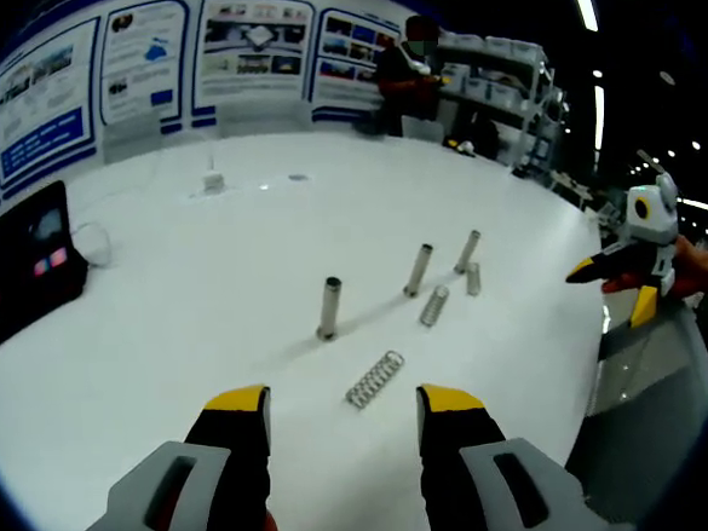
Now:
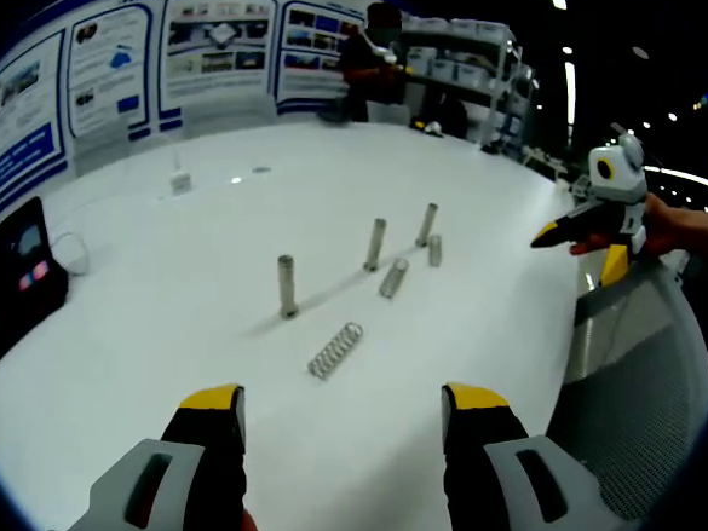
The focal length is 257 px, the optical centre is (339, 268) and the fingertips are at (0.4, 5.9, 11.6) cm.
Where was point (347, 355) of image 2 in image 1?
[386, 384]
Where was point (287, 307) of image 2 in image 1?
[326, 329]
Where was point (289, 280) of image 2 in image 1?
[335, 302]
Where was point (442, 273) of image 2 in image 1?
[480, 303]
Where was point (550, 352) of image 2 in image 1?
[574, 388]
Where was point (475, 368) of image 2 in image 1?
[505, 401]
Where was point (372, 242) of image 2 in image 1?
[415, 267]
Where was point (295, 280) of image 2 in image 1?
[340, 302]
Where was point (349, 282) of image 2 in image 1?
[388, 306]
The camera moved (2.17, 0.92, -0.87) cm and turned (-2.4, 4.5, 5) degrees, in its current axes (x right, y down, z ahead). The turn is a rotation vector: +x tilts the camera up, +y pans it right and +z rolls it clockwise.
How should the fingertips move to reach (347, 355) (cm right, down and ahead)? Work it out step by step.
Match in image 1: (386, 384)
Lens distortion: too large to triangulate
Depth by eye: about 18.9 cm
Right of the camera: about 0.6 cm
Down from the camera: about 6.6 cm
From the fingertips = (right, down, depth) - fingertips = (0.6, 6.6, 18.9) - (0.4, 5.9, 11.6) = (0.2, 0.7, 7.3) cm
Between the fingers? no
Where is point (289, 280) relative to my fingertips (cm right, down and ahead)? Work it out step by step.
Match in image 1: (335, 302)
Lens distortion: small
Corrected for the turn = (335, 302) rotated by (2.4, -4.5, -5) degrees = (317, 292)
Shift in x = 317 - 289 = 28 px
Pixels from centre = 317 - 339 = -22 px
Depth = (focal length * move right - pixels from centre * move ahead) / shift = (257 * 2.17 - (-22) * (-0.87)) / 28 = (557.69 - 19.14) / 28 = 538.55 / 28 = 19.2 cm
Right of the camera = (x - centre x) * depth / focal length = (289 - 339) * 19.2 / 257 = -3.7 cm
Down from the camera = (y - centre y) * depth / focal length = (280 - 268) * 19.2 / 257 = 0.9 cm
From the fingertips = (right, down, depth) - fingertips = (-3.7, 0.9, 19.2) - (0.4, 5.9, 11.6) = (-4.1, -5.0, 7.6) cm
Between the fingers? no
